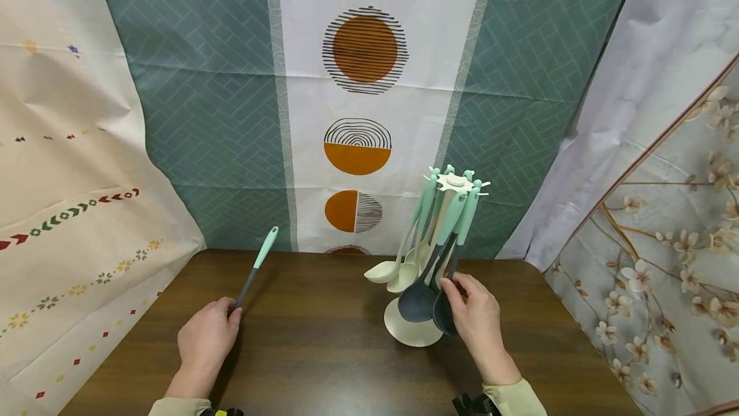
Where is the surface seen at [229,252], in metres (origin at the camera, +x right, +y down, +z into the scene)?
(-0.417, 0.139, 0.789)

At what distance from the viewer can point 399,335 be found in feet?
1.927

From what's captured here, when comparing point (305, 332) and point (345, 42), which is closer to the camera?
point (345, 42)

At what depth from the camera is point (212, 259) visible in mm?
761

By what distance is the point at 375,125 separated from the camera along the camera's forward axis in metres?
0.584

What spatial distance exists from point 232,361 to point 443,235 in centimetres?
48.6

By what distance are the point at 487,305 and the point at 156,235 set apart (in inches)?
28.83

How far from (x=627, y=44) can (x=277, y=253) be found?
3.100 ft

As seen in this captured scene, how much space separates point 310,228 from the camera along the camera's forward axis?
2.477ft

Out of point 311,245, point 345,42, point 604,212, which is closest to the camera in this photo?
point 345,42

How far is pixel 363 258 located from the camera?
0.817m

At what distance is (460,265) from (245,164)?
2.178 ft

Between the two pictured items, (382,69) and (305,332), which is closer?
(382,69)

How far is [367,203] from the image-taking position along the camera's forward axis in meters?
0.698

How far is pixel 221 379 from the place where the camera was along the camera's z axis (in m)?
0.505

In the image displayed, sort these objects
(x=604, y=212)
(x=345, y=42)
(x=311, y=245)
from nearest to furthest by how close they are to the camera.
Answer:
(x=345, y=42)
(x=604, y=212)
(x=311, y=245)

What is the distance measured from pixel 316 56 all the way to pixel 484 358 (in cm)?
62.9

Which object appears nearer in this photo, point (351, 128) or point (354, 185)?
point (351, 128)

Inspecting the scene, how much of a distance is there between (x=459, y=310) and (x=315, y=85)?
1.746 feet

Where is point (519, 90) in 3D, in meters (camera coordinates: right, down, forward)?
(0.292, -0.262, 0.545)

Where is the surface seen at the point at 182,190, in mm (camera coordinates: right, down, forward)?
(-442, -48, 632)

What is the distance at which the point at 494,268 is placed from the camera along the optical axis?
79.8 cm

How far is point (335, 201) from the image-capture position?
0.697 metres
